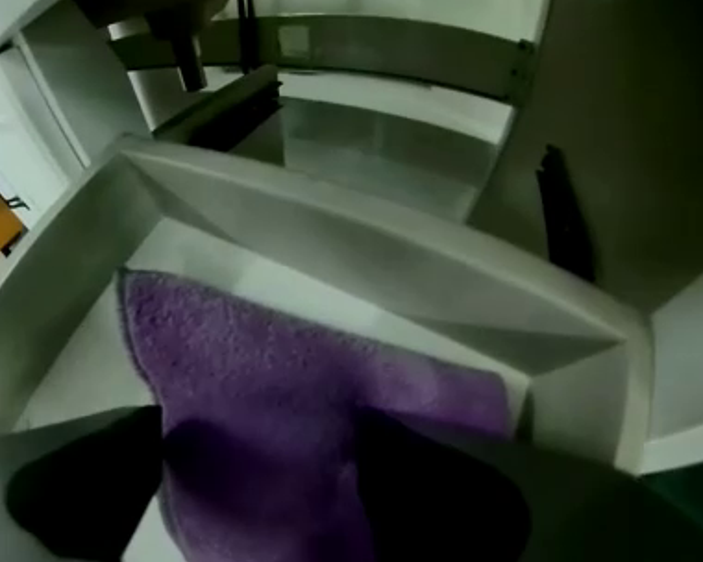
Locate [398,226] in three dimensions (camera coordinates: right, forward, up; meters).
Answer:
(0.015, 0.089, 0.017)

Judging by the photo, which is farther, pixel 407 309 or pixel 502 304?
pixel 407 309

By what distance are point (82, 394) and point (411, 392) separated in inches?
6.25

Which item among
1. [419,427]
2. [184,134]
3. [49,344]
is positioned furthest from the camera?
[184,134]

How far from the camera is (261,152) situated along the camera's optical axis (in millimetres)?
270

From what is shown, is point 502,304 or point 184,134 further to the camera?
point 184,134

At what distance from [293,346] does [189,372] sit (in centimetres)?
4.1

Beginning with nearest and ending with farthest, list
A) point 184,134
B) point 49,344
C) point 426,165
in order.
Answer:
1. point 49,344
2. point 184,134
3. point 426,165

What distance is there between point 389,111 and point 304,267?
0.459 m

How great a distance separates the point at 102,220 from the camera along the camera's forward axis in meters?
0.107

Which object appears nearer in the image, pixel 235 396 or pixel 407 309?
pixel 235 396

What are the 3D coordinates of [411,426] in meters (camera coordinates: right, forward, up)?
(0.018, 0.074, -0.039)

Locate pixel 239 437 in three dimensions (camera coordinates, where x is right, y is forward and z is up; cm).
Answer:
(-3.6, 8.6, -5.6)

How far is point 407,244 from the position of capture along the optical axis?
0.092 meters

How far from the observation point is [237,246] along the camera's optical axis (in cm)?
14.4

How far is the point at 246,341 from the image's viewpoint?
0.098 m

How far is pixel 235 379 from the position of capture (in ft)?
0.302

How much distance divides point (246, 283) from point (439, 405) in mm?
102

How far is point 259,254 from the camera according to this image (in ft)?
0.466

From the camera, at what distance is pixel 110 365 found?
0.345ft

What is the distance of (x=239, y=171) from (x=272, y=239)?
0.036m

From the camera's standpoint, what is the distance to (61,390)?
0.304ft

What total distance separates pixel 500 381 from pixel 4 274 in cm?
22.9
